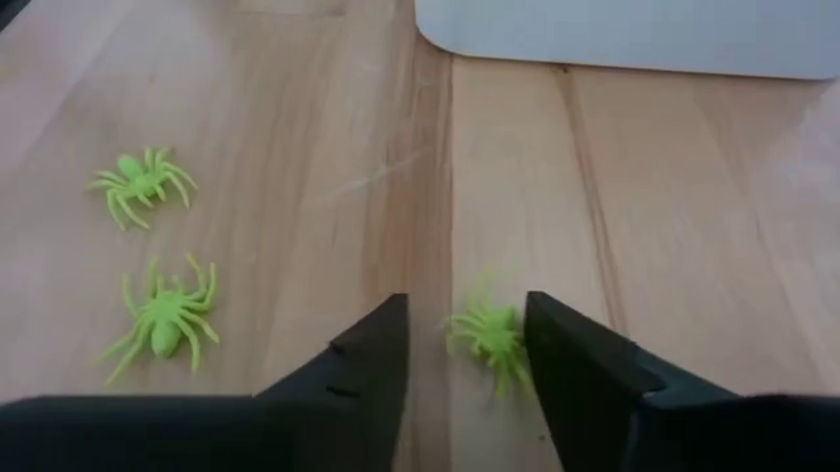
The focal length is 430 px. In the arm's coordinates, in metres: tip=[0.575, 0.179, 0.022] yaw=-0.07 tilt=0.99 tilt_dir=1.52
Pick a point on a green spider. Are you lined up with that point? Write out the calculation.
Green spider: at (488, 337)
Where the gripper would land if it went straight down: (462, 313)
Offset right in the image ≈ 0.005 m
Offset up in the image ≈ -0.007 m
Image right, in the arm's axes = (cos(yaw), sin(yaw)) = (cos(-0.07), sin(-0.07)) = (0.998, -0.070)
Image up, in the arm's axes = (-sin(yaw), cos(yaw)) = (0.070, 0.998)
Move = offset right · image right + offset up · image up = 0.005 · (0.998, -0.070) + (-0.007) · (0.070, 0.998) = (0.005, -0.007) m
New position = tip + move = (0.575, 0.179) + (0.005, -0.007) = (0.580, 0.172) m
Distance to move = √(0.005² + (-0.007)²) = 0.009 m
Lined up (within 0.02 m)? 0.009 < 0.02, so yes
